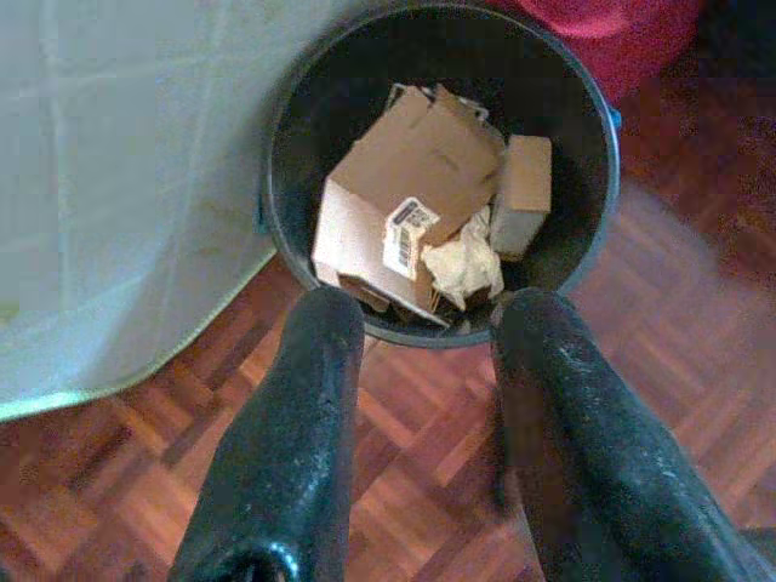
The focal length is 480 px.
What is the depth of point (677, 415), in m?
0.58
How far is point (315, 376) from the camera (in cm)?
6.7
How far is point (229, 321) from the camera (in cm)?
55.7
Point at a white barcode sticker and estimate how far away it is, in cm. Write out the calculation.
Pixel: (408, 223)
Edge pixels: (393, 270), (419, 202)
Apparent size = √((419 - 393)² + (270 - 202)²) = 73 px
Physical size ≈ 6.4 cm
Distance = focal length × physical size / apparent size = 480 × 6.4 / 73 = 42.1 cm
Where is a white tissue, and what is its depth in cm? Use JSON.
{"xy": [464, 266], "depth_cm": 41.5}
